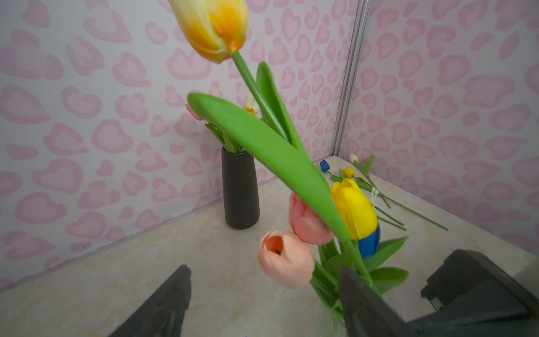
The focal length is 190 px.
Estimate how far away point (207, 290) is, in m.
0.383
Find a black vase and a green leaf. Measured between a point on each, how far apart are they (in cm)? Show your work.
Black vase: pixel (240, 187), depth ≈ 44.6 cm
Green leaf: pixel (388, 246), depth ≈ 18.6 cm
Offset in the image plane ≈ 17.9 cm
Depth offset = 44.6 − 18.6 = 26.0 cm
Straight-line distance = √(offset in the image plane² + depth offset²) = √(17.9² + 26.0²) = 31.6 cm
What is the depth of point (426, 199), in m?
0.658
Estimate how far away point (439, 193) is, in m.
0.621
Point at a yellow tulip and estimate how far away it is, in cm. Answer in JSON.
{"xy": [354, 207], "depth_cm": 14.6}
